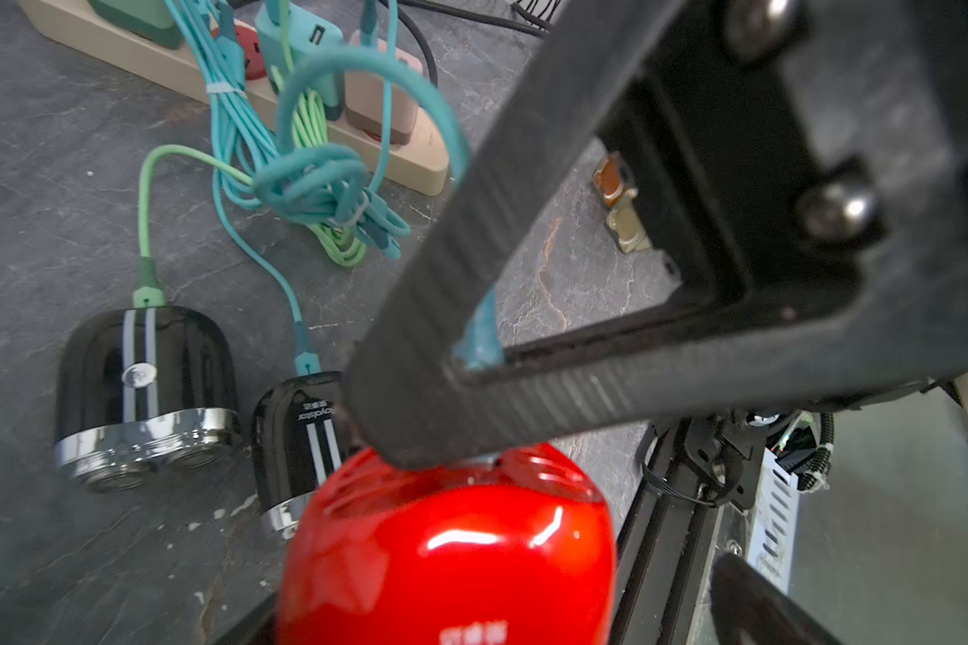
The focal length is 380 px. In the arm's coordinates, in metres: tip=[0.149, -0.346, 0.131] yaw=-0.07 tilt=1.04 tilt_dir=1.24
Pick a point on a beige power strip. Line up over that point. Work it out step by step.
Beige power strip: pixel (110, 39)
Where the gripper would land: (529, 565)
Offset right in the picture ≈ -0.223 m
Offset up in the picture ≈ 0.255 m
Picture right, in the arm's axes = (cos(yaw), sin(yaw)) = (cos(-0.07), sin(-0.07)) = (0.998, -0.070)
Picture up, in the arm's axes = (-sin(yaw), cos(yaw)) = (0.070, 0.998)
Move = offset right × picture right + offset up × picture up = -0.223 × (0.998, -0.070) + 0.255 × (0.070, 0.998) = (-0.205, 0.270) m
Goal = tip + move = (0.149, -0.346) + (-0.205, 0.270) = (-0.056, -0.076) m
Length of the move = √((-0.205)² + 0.270²) = 0.339 m
Lined up already (within 0.02 m)? 0.339 ≥ 0.02, so no
